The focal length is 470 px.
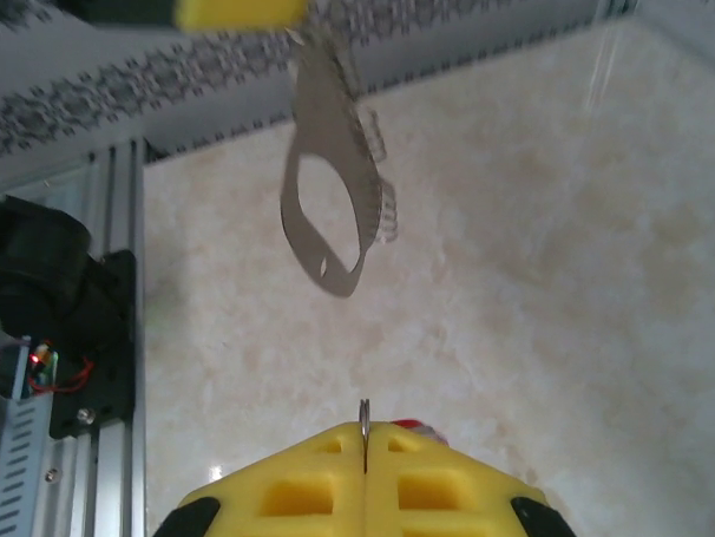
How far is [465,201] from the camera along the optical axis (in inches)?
19.22

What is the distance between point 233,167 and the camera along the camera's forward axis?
1.911 ft

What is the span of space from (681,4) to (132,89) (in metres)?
0.732

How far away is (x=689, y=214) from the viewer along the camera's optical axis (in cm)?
43.3

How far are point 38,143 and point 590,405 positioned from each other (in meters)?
0.708

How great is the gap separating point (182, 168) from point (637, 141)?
54.1 cm

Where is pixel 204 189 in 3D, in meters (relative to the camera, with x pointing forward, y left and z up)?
(0.566, 0.185, 0.096)

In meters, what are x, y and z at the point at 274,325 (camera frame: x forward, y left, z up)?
(0.433, 0.077, -0.053)

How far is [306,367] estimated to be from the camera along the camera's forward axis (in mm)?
402

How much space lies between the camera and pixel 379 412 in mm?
369

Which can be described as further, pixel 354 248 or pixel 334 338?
pixel 354 248

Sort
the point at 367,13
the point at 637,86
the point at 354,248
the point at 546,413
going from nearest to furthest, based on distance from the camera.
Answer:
1. the point at 546,413
2. the point at 354,248
3. the point at 637,86
4. the point at 367,13

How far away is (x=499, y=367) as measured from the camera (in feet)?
1.230

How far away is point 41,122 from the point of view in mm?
596

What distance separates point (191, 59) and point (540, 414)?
0.572 metres

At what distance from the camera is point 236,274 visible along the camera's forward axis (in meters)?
0.478

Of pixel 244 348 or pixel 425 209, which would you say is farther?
pixel 425 209
